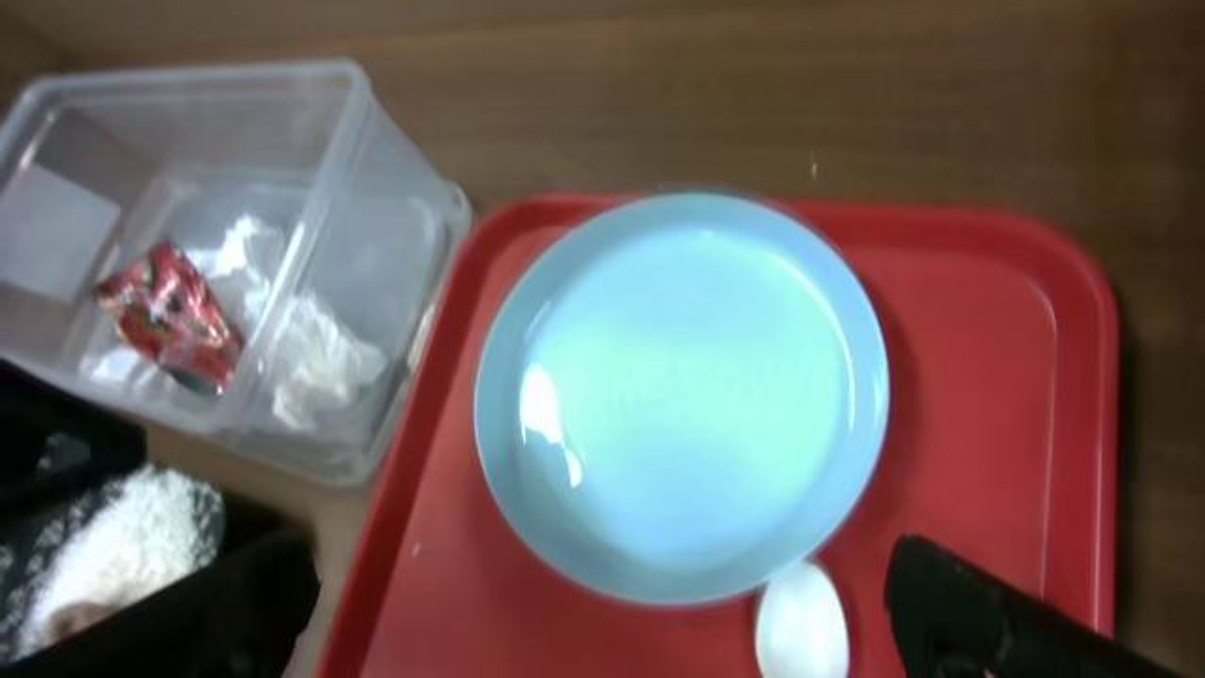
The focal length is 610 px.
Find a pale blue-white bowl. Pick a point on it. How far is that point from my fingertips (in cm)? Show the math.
Where the fingertips would meet: pixel (595, 562), depth ~ 9.5 cm
Pale blue-white bowl: pixel (680, 417), depth ~ 28.1 cm
Forward = object depth - fingertip depth = 28.1 - 9.5 = 18.6 cm
Right of the fingertips ~ 3.9 cm
Down from the fingertips ~ 0.2 cm
Distance = sqrt(forward**2 + right**2 + down**2) = sqrt(18.6**2 + 3.9**2 + 0.2**2) = 19.0 cm
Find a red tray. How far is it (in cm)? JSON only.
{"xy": [993, 481], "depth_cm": 23.2}
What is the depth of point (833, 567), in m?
0.241
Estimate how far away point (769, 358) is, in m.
0.275
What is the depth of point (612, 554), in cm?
26.7
